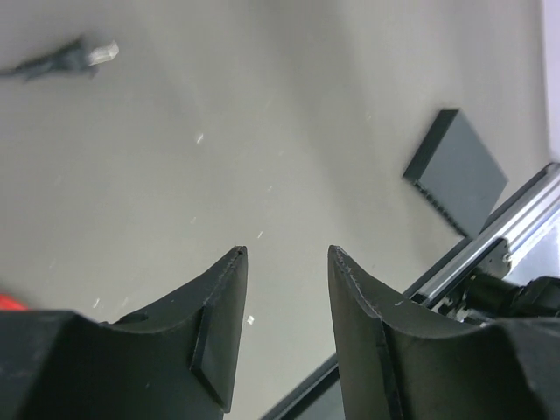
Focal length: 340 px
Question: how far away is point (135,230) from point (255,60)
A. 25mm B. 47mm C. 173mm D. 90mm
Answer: C

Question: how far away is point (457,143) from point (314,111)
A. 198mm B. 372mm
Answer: A

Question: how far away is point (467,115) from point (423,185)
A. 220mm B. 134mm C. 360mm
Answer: B

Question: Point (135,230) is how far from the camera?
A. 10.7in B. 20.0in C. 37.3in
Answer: A

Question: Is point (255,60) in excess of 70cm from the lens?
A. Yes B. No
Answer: B

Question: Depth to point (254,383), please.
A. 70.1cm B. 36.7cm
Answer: B

